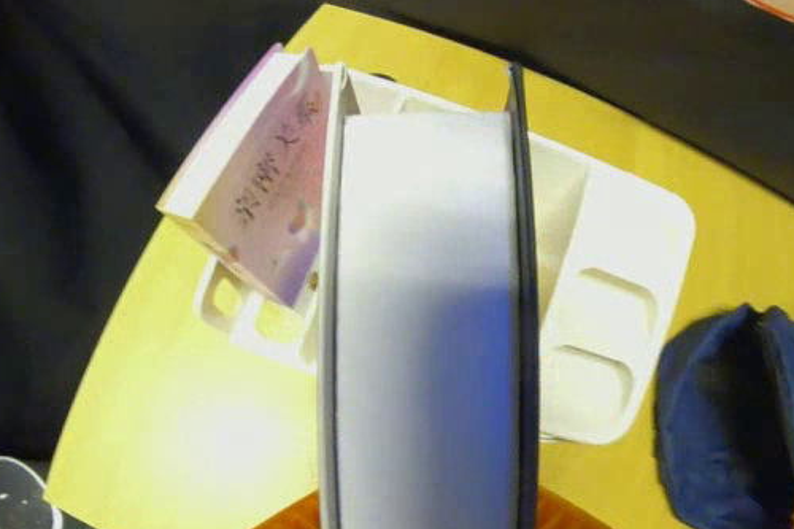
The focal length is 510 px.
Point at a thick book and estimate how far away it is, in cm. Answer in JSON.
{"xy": [427, 378], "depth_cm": 9.7}
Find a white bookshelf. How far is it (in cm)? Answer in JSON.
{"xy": [623, 299], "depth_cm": 38.1}
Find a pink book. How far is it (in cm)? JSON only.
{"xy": [265, 172], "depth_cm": 31.0}
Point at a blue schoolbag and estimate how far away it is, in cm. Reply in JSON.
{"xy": [758, 418], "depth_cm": 50.5}
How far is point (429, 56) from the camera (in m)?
0.608
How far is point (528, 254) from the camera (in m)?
0.102
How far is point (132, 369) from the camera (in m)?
0.420
